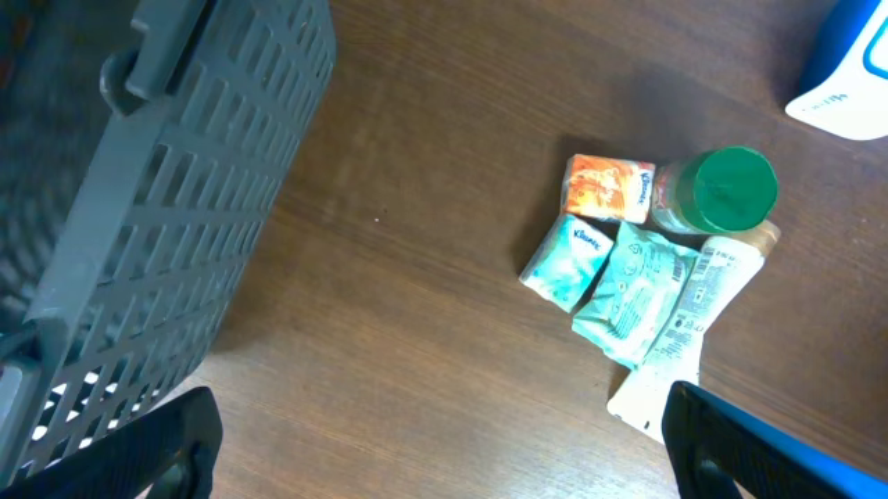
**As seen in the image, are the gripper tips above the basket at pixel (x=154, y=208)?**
No.

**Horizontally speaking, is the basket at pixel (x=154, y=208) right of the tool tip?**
No.

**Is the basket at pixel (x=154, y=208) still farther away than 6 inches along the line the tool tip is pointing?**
No.

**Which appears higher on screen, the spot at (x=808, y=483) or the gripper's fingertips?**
The gripper's fingertips.

